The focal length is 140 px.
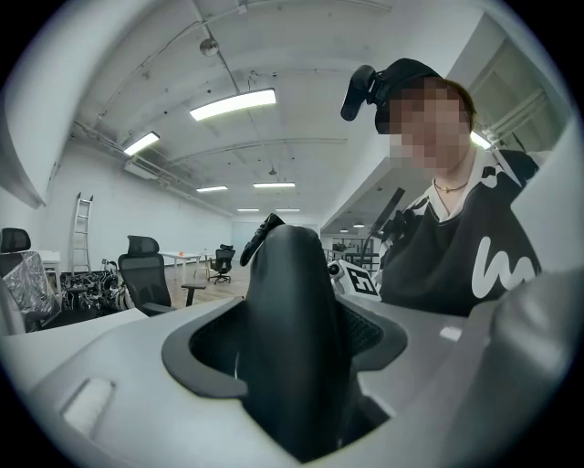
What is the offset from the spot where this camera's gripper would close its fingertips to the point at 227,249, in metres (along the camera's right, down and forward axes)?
(-1.591, 0.418, 3.239)

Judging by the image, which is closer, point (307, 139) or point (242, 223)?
point (307, 139)

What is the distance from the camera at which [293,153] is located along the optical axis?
10.017 ft

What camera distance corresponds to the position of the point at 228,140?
2540mm

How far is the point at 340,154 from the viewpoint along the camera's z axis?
2942mm

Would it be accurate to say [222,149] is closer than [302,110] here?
No

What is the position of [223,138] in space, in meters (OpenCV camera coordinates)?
(-1.419, -1.995, 2.462)

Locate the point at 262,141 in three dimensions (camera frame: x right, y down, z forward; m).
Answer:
(-0.583, -1.946, 2.636)

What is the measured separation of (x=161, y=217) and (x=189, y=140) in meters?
2.718

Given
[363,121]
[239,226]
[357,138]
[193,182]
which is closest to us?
[363,121]

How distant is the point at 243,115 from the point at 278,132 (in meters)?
0.756

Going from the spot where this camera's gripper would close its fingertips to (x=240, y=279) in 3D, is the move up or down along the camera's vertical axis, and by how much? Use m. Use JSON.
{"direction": "down", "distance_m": 1.427}

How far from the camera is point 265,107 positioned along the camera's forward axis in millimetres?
1806

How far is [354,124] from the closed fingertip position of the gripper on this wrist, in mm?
3139

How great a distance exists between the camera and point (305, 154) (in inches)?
121.05

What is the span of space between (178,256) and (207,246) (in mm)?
3265

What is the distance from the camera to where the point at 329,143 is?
265.5cm

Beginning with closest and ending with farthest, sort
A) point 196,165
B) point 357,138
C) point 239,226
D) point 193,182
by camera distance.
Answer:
point 357,138
point 196,165
point 193,182
point 239,226

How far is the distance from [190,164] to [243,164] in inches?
63.09

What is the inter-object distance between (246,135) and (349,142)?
2.185 meters

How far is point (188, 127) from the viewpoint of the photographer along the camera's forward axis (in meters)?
1.977

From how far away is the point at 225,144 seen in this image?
266.4 cm

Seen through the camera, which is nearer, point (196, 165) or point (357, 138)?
point (357, 138)

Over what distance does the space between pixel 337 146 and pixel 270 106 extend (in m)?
1.659

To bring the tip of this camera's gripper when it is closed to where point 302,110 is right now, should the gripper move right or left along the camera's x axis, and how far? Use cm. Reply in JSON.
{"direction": "right", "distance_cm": 21.0}

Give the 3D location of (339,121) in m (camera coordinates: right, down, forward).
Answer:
(0.910, -1.997, 2.022)

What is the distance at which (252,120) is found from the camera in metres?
2.040
